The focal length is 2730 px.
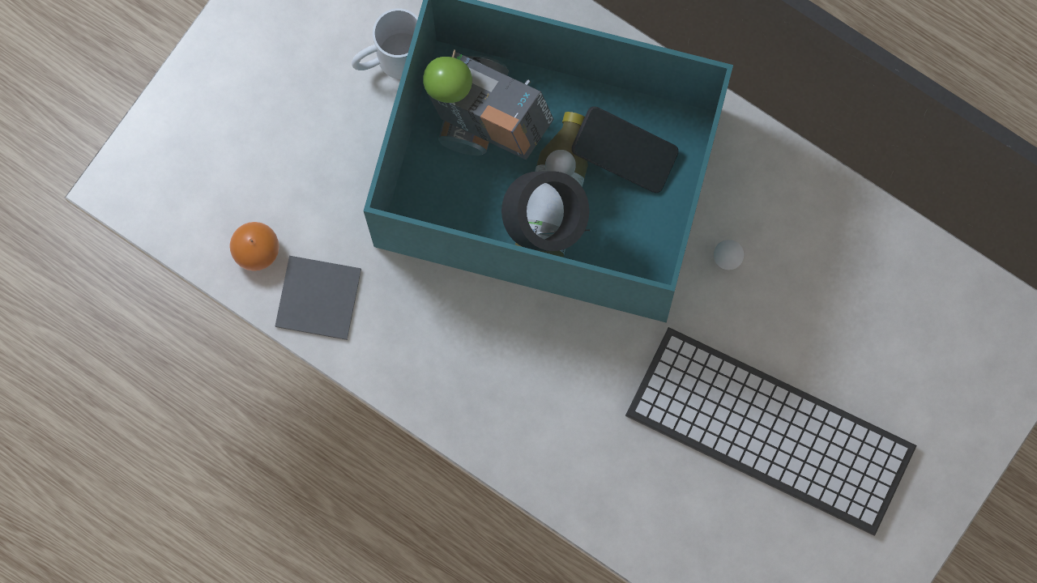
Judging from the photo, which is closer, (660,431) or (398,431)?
(660,431)

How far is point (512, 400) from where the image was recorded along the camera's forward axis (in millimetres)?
3579

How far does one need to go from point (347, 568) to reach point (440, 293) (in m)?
0.828

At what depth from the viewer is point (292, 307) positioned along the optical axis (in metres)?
3.598

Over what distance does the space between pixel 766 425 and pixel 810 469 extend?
3.18 inches

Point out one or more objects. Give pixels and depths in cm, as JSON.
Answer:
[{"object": "box", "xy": [499, 110], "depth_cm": 347.2}, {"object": "tile", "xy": [317, 297], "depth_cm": 360.0}]

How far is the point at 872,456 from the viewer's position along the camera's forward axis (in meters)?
3.547

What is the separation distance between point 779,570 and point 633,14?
3.018ft

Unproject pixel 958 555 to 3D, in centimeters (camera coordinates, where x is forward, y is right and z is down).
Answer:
(428.8, 69.0, 41.5)

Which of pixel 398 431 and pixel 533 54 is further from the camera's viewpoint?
pixel 398 431

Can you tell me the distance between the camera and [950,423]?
356.8cm

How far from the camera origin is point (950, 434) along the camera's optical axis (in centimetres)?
356.6

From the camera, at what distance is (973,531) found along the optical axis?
14.093 feet

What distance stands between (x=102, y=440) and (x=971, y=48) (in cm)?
153.8

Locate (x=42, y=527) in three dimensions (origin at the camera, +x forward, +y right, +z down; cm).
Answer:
(430.9, -75.1, 37.3)

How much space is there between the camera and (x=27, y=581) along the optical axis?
4293 mm

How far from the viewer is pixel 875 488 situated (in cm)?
353.6

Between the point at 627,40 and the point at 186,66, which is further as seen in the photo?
the point at 186,66
